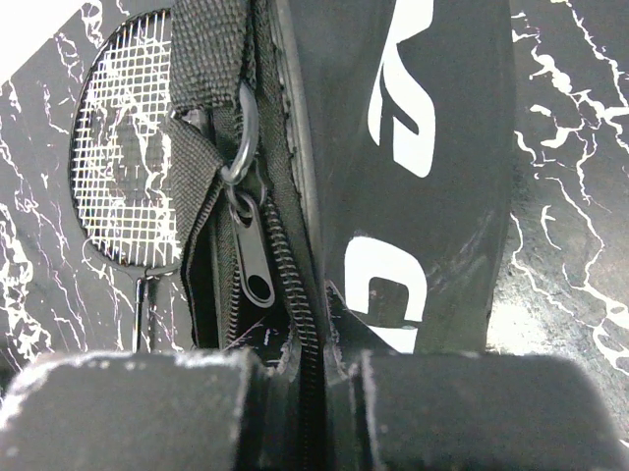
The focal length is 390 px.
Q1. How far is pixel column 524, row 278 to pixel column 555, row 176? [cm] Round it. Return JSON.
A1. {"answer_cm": 7}

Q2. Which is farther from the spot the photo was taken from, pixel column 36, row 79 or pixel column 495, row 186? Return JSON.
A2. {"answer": "pixel column 36, row 79"}

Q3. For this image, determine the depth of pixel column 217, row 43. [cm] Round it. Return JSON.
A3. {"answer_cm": 9}

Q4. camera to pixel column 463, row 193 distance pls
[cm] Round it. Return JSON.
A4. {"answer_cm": 25}

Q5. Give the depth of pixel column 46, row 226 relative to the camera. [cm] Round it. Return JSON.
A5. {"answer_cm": 39}

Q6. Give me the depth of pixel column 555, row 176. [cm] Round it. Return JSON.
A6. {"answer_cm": 23}

